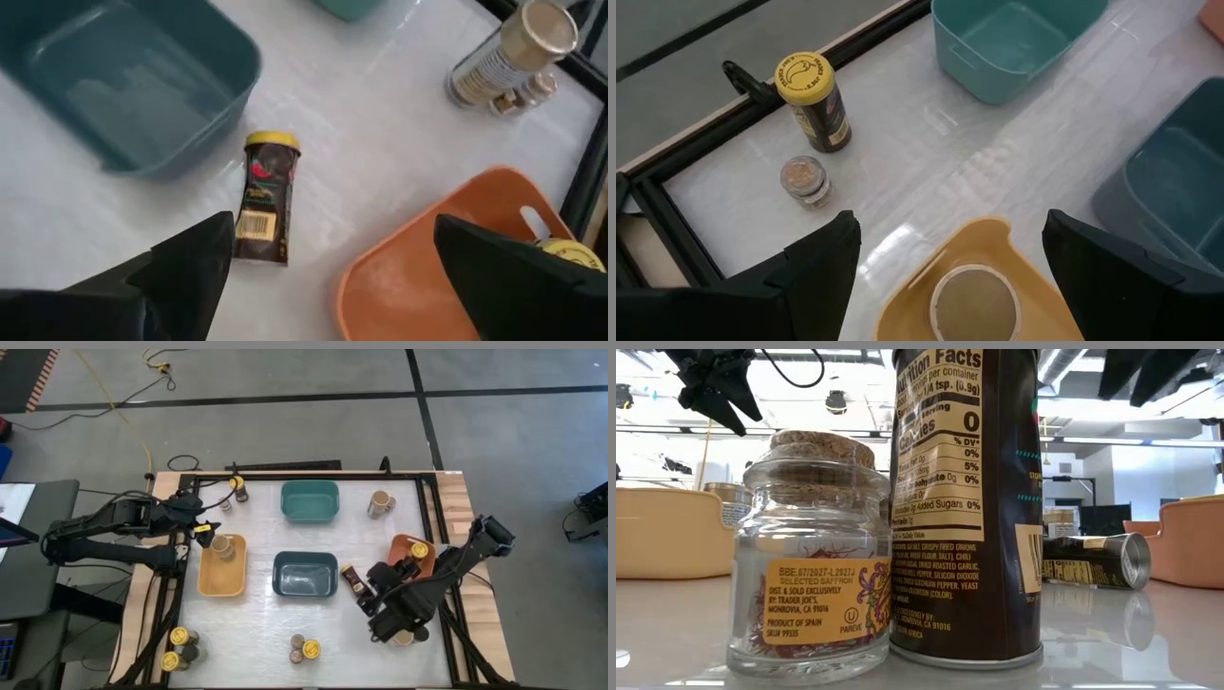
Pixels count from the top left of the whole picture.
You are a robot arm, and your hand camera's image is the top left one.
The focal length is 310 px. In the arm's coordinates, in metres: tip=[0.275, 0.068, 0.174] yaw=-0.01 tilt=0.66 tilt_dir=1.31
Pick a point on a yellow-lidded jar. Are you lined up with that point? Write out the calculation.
Yellow-lidded jar: pixel (266, 197)
Going straight down, the gripper lands at: (288, 243)
Gap right in the picture ≈ -0.018 m
Gap up in the picture ≈ 0.035 m
Picture right, in the arm's axes = (cos(yaw), sin(yaw)) = (cos(-0.01), sin(-0.01)) = (1.000, -0.010)
Picture up, in the arm's axes = (-sin(yaw), cos(yaw)) = (0.010, 1.000)
Move = gap right × picture right + gap up × picture up = -0.018 × (1.000, -0.010) + 0.035 × (0.010, 1.000) = (-0.018, 0.035) m
New position = tip + move = (0.275, 0.068) + (-0.018, 0.035) = (0.257, 0.103) m
Length of the move = √((-0.018)² + 0.035²) = 0.039 m
Lined up (within 0.02 m)? 0.039 ≥ 0.02, so no
